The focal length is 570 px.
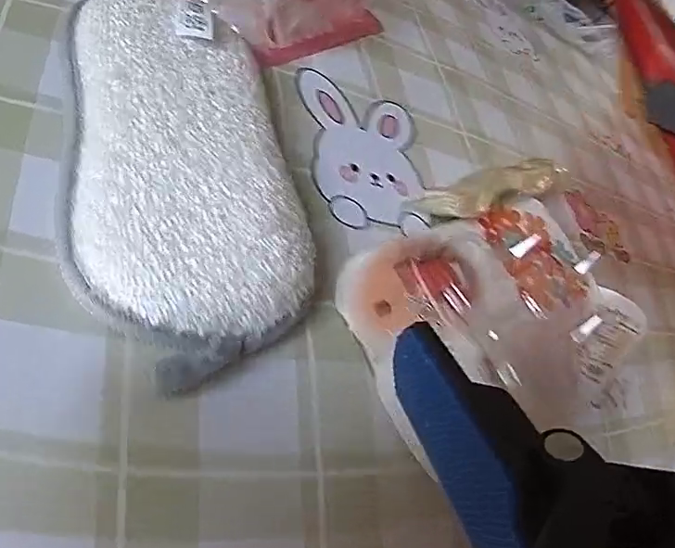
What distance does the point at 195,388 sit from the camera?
0.17 m

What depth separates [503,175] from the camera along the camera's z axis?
12.02 inches

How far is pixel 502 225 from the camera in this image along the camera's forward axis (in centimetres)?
28.2

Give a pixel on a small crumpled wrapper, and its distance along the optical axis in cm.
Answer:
[491, 186], 29.2 cm

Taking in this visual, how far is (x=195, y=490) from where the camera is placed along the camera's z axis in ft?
0.52

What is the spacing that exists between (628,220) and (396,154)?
269 mm

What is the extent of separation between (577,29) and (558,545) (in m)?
1.46

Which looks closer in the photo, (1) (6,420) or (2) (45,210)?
(1) (6,420)

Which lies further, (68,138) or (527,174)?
(527,174)

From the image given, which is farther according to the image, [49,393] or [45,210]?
[45,210]

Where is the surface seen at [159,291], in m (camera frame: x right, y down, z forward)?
(-0.052, 0.006, 0.164)

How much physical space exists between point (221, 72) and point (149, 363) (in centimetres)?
11.8

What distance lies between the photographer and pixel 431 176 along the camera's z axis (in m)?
0.29

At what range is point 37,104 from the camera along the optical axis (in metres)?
0.18

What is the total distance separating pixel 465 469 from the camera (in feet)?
0.29

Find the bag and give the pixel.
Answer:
[667,73]

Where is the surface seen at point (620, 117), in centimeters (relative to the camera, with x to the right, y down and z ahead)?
(33.2, -15.5, 57.7)

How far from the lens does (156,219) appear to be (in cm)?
17.1

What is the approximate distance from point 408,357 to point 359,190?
154 millimetres
